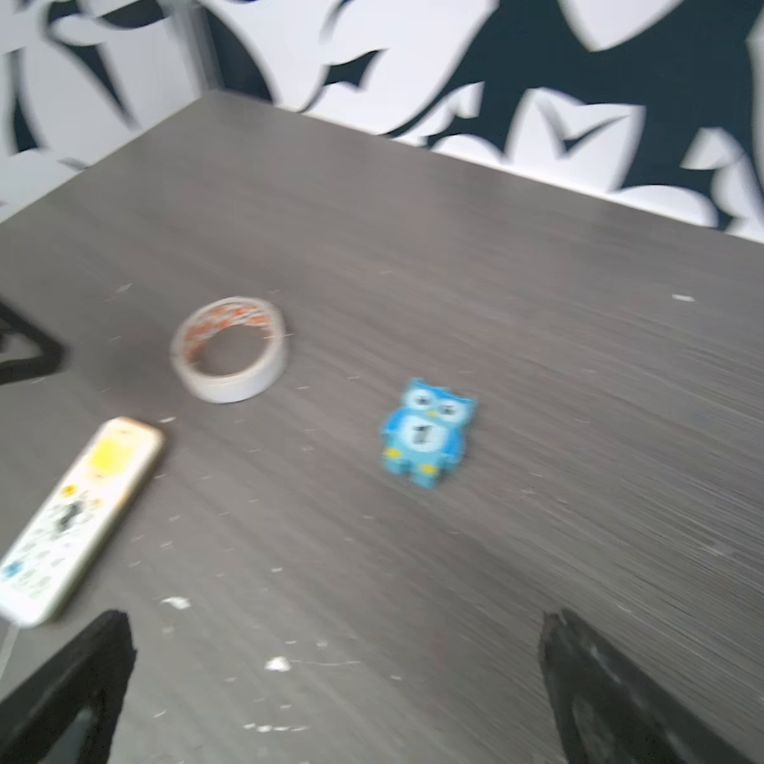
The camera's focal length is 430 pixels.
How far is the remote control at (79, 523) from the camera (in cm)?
30.8
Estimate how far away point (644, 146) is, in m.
0.440
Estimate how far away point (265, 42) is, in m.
0.636
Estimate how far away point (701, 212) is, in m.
0.443
